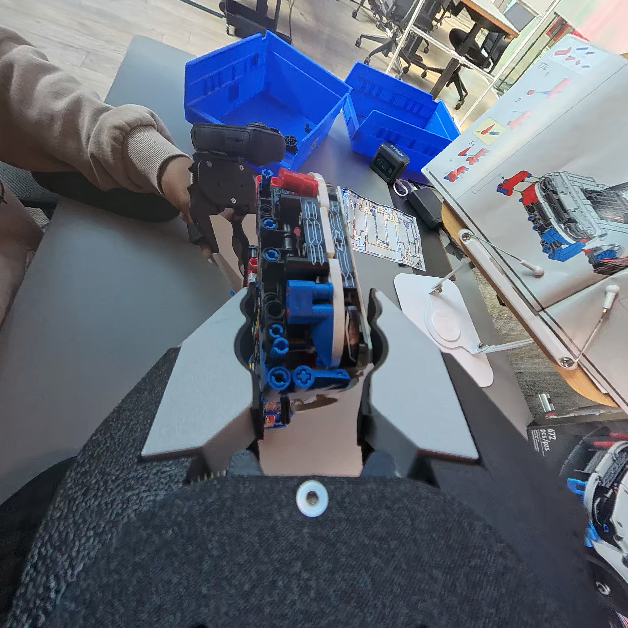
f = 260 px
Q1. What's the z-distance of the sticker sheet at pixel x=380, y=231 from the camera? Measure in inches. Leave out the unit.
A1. 22.0

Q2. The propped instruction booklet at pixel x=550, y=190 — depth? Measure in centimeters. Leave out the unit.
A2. 30.5

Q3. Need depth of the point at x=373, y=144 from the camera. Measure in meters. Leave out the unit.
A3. 0.641

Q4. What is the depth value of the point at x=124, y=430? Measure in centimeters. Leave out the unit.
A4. 6.5

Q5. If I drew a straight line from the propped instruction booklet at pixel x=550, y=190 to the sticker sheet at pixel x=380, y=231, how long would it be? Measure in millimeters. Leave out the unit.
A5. 289

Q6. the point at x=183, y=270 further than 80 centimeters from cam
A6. No.

